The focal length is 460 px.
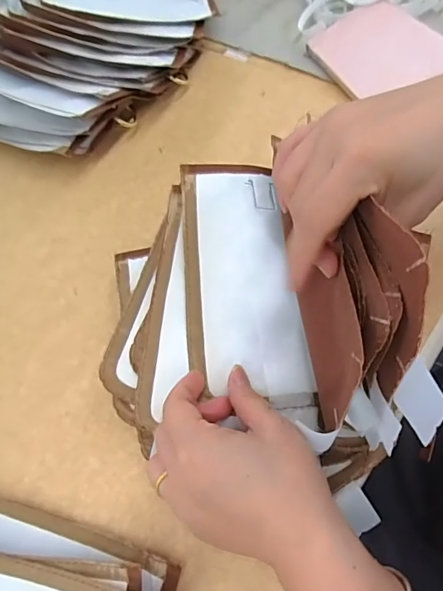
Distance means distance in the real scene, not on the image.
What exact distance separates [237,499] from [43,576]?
0.152m

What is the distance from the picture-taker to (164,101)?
502 mm

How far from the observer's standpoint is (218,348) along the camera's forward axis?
0.320m

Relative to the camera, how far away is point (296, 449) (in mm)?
243

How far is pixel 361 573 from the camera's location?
216 millimetres

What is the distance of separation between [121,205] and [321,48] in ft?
0.857

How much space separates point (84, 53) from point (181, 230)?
25.2cm

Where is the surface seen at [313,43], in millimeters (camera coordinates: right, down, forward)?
(98, -260, 491)

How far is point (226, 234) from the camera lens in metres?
0.342

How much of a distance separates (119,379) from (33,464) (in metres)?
0.100

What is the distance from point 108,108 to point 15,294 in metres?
0.191

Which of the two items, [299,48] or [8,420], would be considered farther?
[299,48]

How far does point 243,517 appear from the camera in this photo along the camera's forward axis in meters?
0.230

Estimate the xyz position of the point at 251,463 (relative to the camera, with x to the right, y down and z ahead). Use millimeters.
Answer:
(16, 86, 230)

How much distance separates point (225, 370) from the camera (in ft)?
1.031

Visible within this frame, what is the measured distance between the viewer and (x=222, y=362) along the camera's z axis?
31.6 centimetres

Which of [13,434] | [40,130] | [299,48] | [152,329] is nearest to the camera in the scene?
[152,329]

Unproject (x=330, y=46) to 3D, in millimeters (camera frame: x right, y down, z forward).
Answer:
(113, -252, 480)

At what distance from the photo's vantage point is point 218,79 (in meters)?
0.506

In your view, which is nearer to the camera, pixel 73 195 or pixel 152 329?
pixel 152 329

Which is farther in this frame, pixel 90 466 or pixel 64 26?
pixel 64 26

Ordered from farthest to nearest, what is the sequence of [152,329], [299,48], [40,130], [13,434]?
1. [299,48]
2. [40,130]
3. [13,434]
4. [152,329]

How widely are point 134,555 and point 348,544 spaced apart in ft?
0.500
